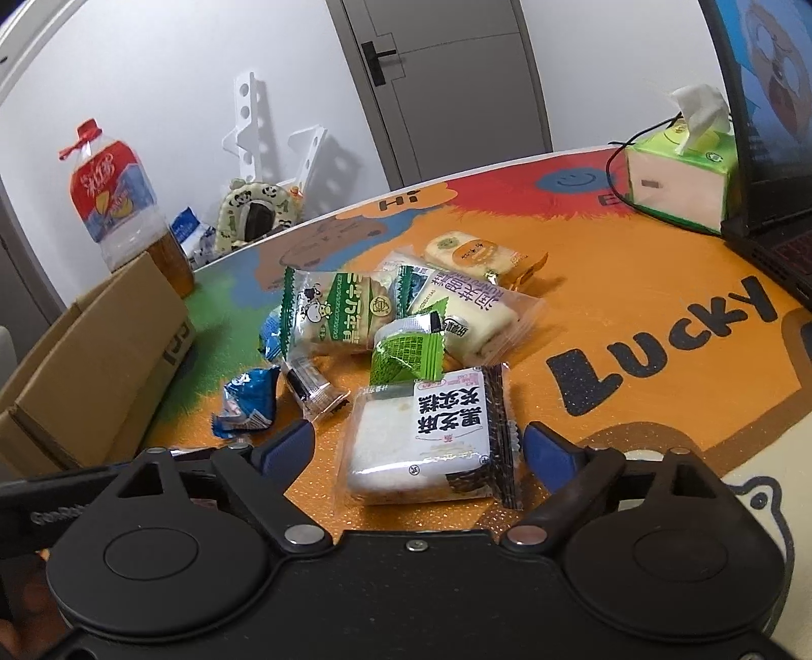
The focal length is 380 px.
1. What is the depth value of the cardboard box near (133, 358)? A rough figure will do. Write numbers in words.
two hundred thirty millimetres
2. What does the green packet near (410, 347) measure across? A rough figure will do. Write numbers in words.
thirty-four millimetres
